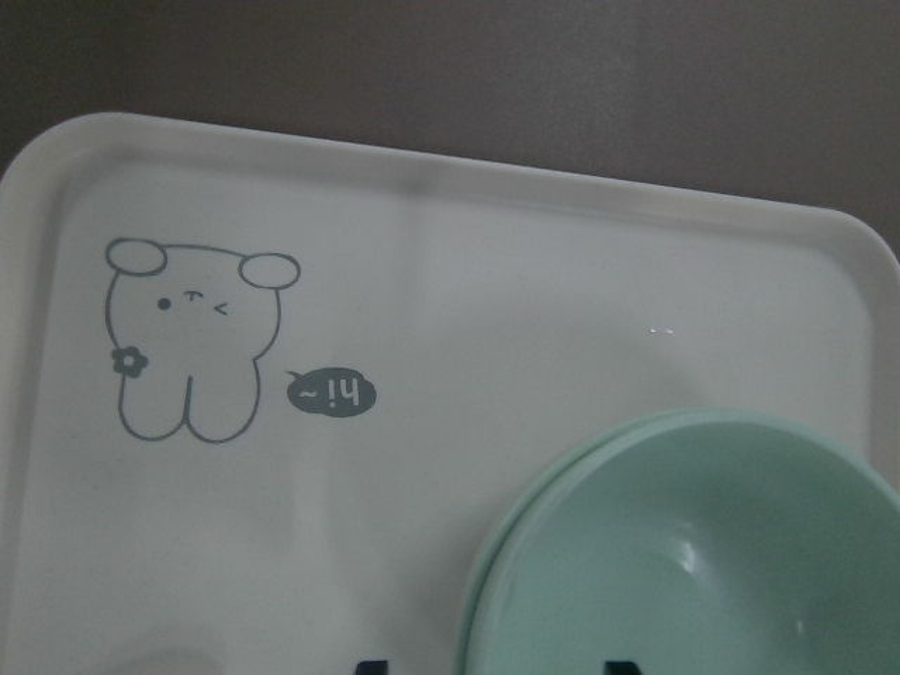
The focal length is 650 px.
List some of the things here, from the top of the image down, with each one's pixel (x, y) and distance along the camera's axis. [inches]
- white plastic tray: [269, 402], 8.3 in
- light green bowl: [698, 542], 8.1 in

